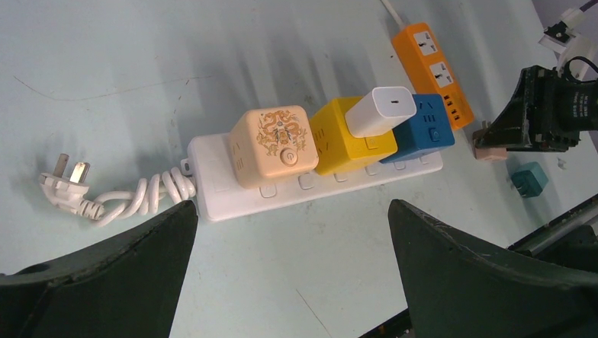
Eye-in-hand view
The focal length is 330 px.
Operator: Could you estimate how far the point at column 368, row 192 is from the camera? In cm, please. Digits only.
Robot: 39
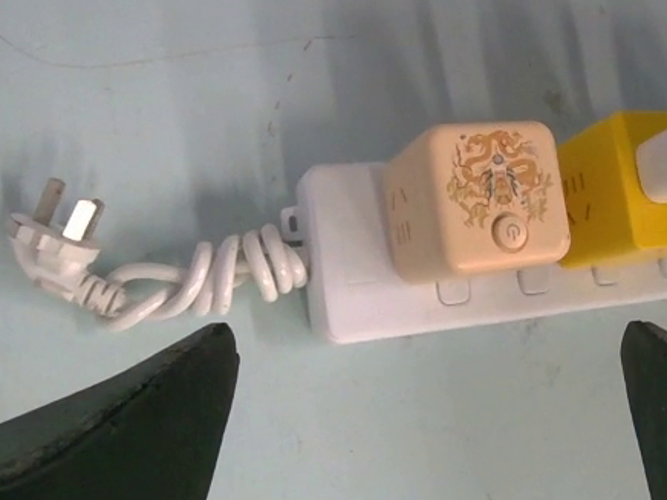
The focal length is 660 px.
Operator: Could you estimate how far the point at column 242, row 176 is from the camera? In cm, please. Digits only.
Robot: 31
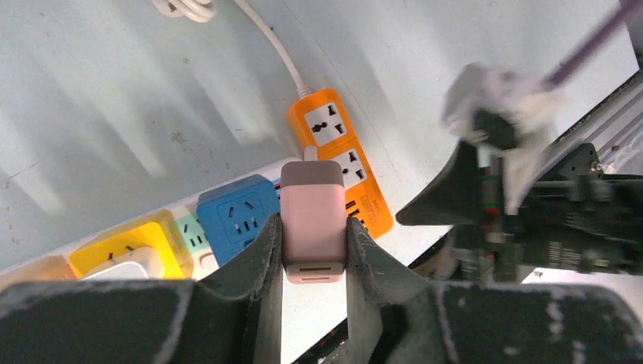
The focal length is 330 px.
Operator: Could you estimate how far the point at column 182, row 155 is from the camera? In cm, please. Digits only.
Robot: 31
